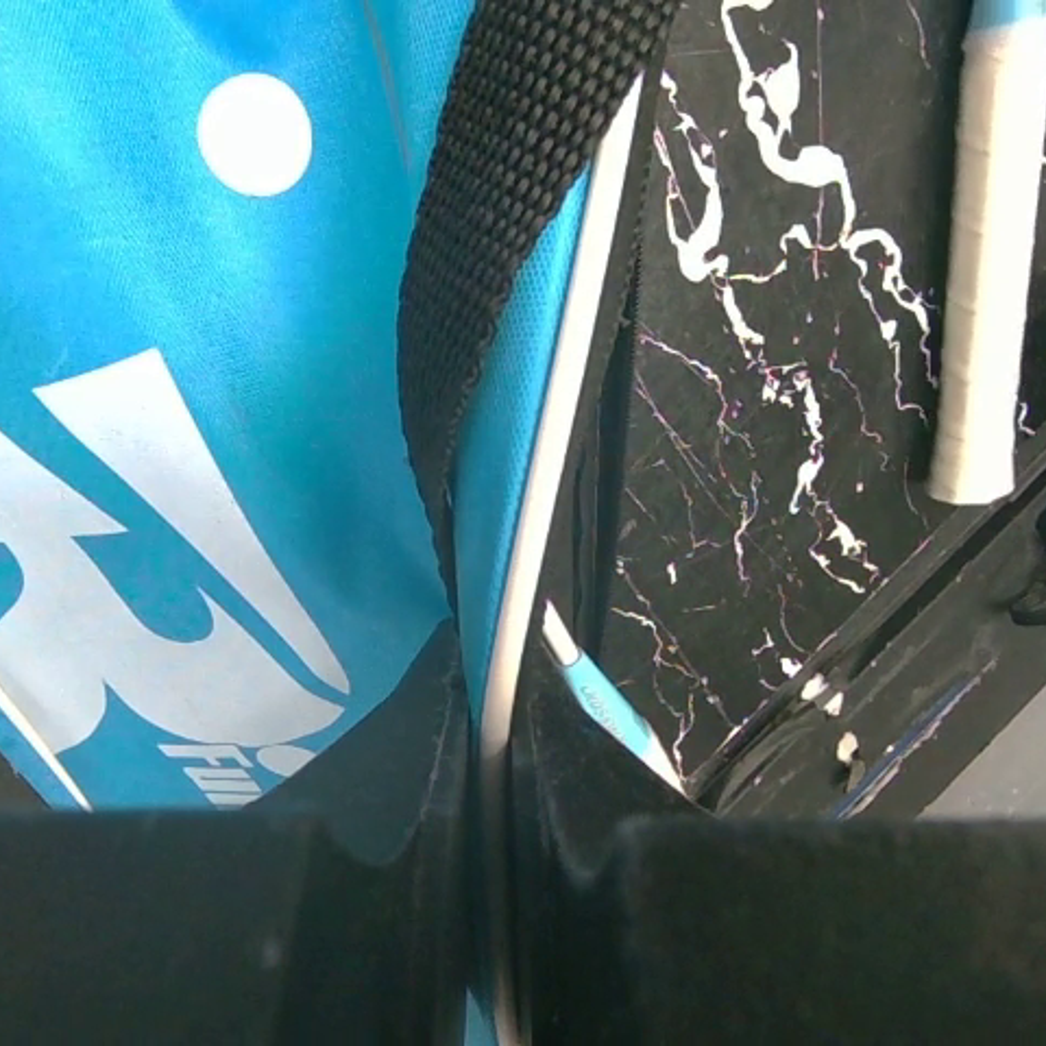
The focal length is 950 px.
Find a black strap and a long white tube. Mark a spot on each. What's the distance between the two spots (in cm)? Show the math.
Black strap: at (556, 53), depth ≈ 8.8 cm
Long white tube: at (1005, 88), depth ≈ 29.0 cm
Difference in the image plane ≈ 17.7 cm
Depth difference = 29.0 − 8.8 = 20.2 cm
Distance = √(difference in the image plane² + depth difference²) = √(17.7² + 20.2²) = 26.9 cm
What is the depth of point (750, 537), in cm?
33.9
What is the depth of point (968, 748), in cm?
47.3
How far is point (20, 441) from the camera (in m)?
0.204
